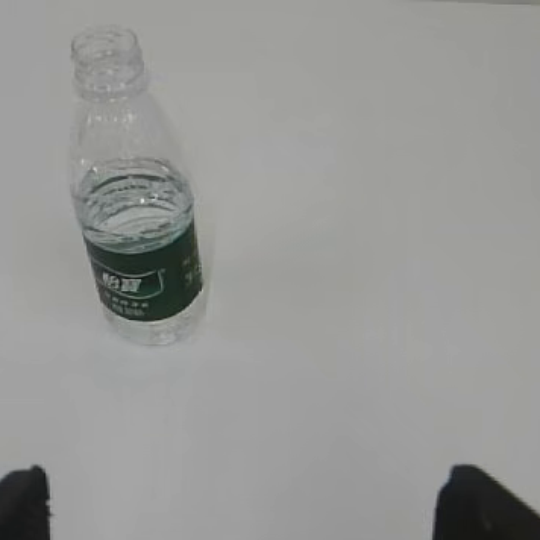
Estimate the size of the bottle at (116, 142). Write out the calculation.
Actual size: about 17.1 cm
Edges: (86, 30), (172, 342)
Size in pixels = sqrt((172 - 86)^2 + (342 - 30)^2) = 324 px
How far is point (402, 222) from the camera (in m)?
0.487
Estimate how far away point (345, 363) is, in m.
0.416
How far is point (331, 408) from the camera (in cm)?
39.8
